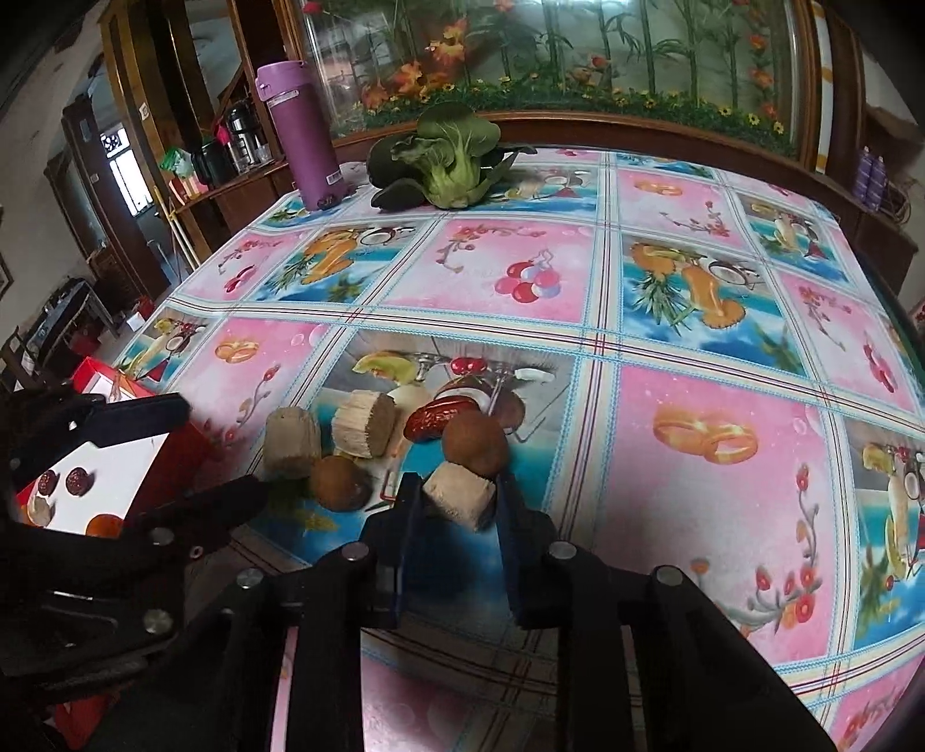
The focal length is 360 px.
From the image, the width of the brown fruit at x=476, y=443 is estimated at 2.5 centimetres.
Measured from the camera, the green leafy vegetable at x=454, y=154 is 26.5 centimetres away.
Looking through the camera, the flowered tablecloth at x=723, y=463 is about 11.6 centimetres away.
By my estimate, the purple bottle at x=304, y=145 is 33.4 centimetres from the camera.
